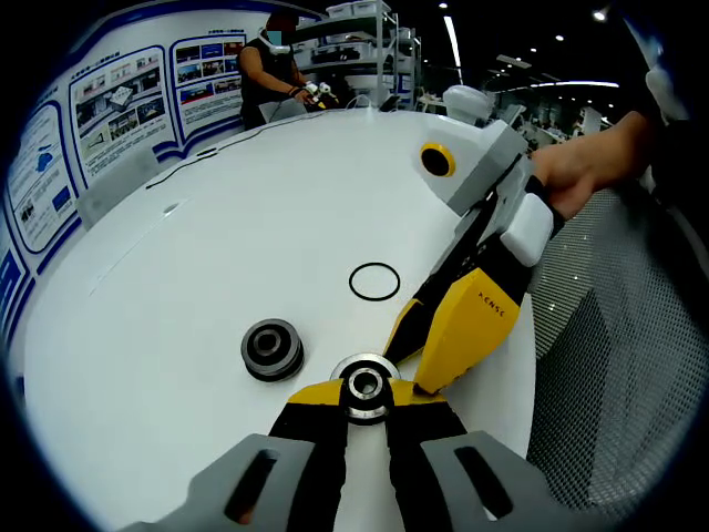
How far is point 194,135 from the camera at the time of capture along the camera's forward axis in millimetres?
1521

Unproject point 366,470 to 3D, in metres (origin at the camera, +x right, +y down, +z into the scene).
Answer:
(0.003, 0.114, 0.099)

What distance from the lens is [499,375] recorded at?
13.6 cm

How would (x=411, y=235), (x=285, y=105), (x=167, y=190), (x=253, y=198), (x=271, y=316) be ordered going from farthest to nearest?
1. (x=285, y=105)
2. (x=167, y=190)
3. (x=253, y=198)
4. (x=411, y=235)
5. (x=271, y=316)

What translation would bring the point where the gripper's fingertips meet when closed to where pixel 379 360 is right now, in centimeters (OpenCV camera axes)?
(0.8, -0.6, 1.7)

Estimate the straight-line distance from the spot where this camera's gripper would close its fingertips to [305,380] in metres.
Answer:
0.050

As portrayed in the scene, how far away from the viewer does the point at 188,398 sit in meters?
0.122

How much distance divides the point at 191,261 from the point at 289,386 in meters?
0.206

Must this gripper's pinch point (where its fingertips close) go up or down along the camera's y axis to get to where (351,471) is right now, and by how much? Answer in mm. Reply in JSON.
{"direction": "down", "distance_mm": 56}

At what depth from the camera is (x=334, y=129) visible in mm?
735

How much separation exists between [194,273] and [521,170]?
0.306 m

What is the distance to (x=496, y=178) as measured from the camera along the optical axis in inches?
4.87

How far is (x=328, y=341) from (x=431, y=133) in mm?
163

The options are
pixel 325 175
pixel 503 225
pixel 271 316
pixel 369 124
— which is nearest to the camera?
pixel 503 225

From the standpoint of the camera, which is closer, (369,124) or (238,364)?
(238,364)

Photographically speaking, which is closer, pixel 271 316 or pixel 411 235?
pixel 271 316

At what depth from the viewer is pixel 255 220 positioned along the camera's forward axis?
28.8 cm

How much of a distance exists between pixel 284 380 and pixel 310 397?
60 millimetres

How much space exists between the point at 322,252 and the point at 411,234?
0.098m

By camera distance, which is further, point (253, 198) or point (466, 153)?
point (253, 198)

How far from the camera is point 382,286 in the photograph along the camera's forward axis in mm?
200

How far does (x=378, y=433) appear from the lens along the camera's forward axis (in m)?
0.116

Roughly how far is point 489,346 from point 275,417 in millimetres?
130

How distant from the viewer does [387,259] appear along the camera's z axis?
22.4cm

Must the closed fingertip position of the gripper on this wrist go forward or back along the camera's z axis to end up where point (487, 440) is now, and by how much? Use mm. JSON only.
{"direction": "back", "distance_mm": 65}

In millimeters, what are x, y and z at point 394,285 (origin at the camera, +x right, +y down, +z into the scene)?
(30, 11, 201)

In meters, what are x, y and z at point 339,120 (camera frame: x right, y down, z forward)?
(-0.097, -0.704, 0.924)
